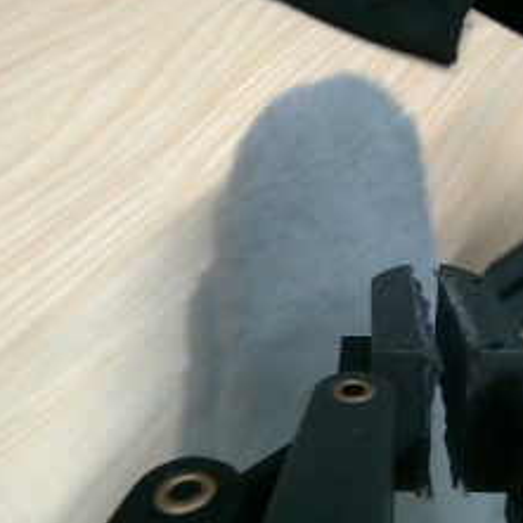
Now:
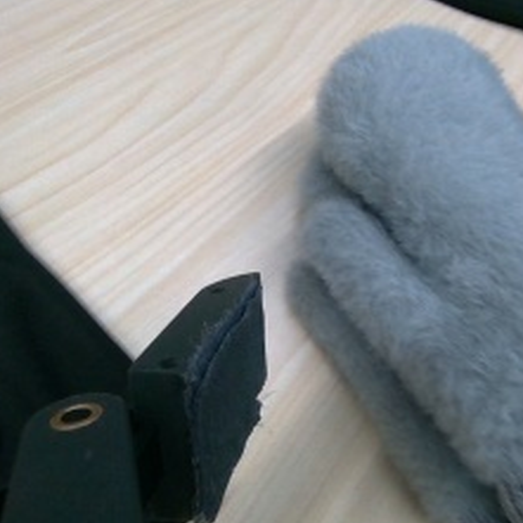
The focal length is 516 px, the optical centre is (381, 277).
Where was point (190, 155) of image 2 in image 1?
[20, 220]
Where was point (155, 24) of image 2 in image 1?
out of view
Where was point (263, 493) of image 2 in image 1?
out of view
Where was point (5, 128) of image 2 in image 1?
out of view
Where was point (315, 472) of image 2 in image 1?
out of view
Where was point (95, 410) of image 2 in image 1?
on the gripper
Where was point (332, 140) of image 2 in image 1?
moved
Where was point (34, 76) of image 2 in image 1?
out of view
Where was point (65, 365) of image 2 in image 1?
out of view
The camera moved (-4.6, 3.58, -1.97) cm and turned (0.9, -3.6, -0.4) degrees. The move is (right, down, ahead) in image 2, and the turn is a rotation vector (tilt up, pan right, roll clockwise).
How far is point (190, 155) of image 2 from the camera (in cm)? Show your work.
In image 1: (20, 220)
Lens distortion: small
Corrected for the turn = (20, 220) rotated by (-0.9, 3.6, 0.4) degrees = (67, 228)
Parallax in x = 67 - 190 = -123 px
Pixels from centre = 67 - 381 = -314 px
Depth = (focal length * move right - pixels from centre * move ahead) / parallax = (516 * (-4.6) - (-314) * (-1.97)) / (-123) = (-2373.6 - 618.58) / (-123) = -2992.18 / (-123) = 24.3 cm
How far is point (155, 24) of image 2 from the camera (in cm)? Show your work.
In image 1: out of view, so can't triangulate
Depth by eye ≈ 28.4 cm
